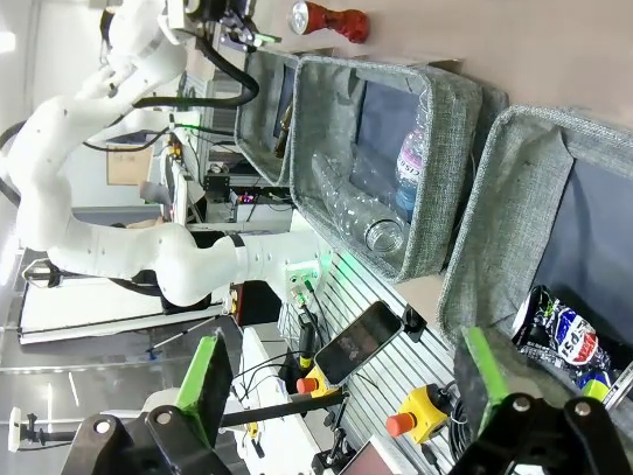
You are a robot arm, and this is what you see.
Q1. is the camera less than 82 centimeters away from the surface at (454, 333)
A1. yes

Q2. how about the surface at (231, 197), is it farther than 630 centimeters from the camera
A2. no

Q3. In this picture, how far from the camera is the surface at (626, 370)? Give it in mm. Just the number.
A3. 242

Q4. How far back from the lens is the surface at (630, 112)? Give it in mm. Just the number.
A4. 271

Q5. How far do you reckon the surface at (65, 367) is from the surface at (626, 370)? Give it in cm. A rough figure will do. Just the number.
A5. 385

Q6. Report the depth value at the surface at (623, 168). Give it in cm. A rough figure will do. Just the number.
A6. 27

